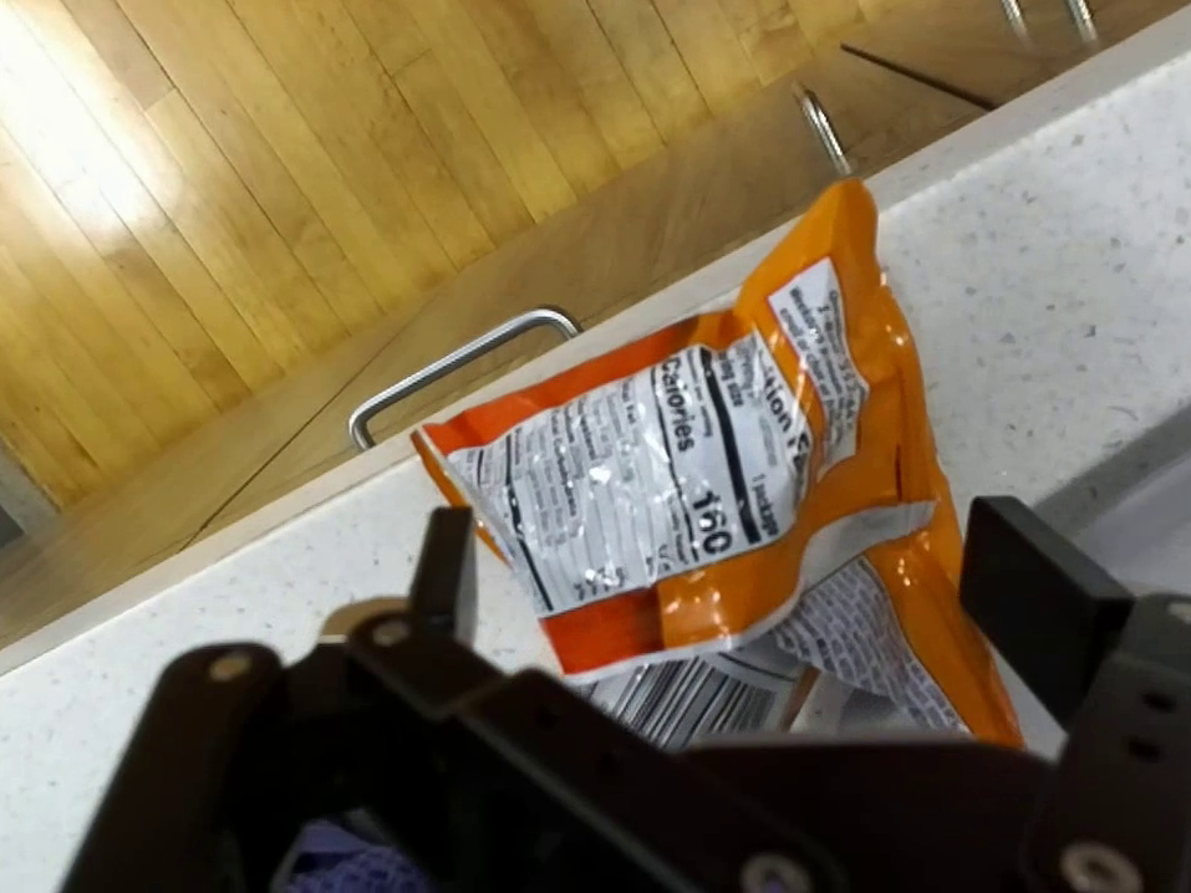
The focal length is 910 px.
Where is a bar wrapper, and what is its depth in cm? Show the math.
Pixel: (705, 490)
Endpoints: (519, 577), (936, 461)
Apparent size = √((936 - 519)² + (577 - 461)²) = 433 px
Real size ≈ 8.8 cm
Distance from the camera = focal length · real size / apparent size = 910 · 8.8 / 433 = 18.5 cm
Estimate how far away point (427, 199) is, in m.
1.08
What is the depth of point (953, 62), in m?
0.46
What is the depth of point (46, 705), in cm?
29.6
